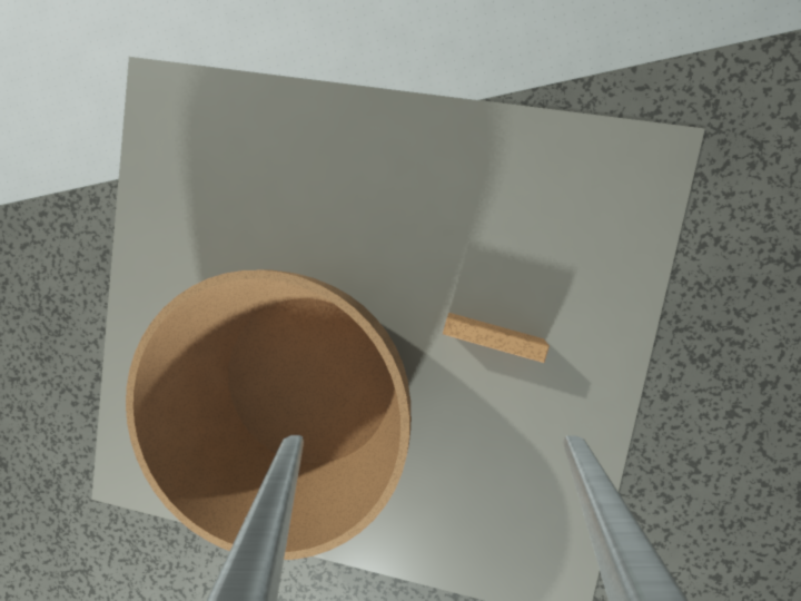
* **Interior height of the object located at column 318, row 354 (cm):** 7.7 cm
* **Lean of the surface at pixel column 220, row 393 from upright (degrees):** 23 degrees
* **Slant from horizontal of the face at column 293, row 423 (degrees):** 0 degrees
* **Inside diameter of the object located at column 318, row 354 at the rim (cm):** 15.9 cm
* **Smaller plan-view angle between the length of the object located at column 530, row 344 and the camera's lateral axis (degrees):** 15 degrees
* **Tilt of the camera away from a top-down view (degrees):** 10 degrees
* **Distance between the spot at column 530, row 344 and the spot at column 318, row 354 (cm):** 14.7 cm
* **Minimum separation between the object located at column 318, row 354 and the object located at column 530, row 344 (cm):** 3.1 cm
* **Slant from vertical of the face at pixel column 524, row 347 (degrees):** 90 degrees
